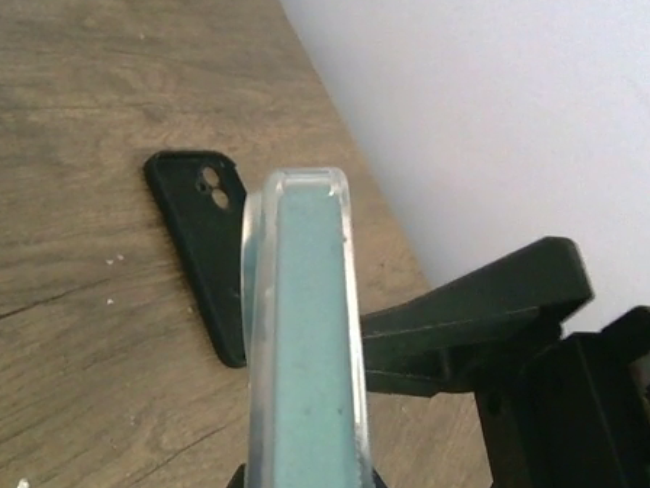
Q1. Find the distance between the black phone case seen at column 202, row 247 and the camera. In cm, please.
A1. 37.1 cm.

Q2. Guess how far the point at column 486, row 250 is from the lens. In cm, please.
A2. 61.8 cm.

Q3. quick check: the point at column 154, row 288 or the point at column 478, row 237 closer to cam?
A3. The point at column 154, row 288.

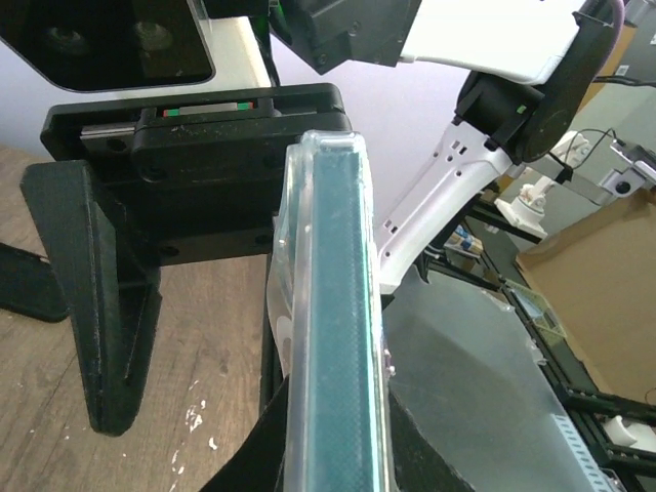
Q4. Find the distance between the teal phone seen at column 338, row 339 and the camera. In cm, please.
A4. 4.9 cm.

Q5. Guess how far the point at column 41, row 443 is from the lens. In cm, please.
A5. 33.2 cm.

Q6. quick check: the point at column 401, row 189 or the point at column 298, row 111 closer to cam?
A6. The point at column 298, row 111.

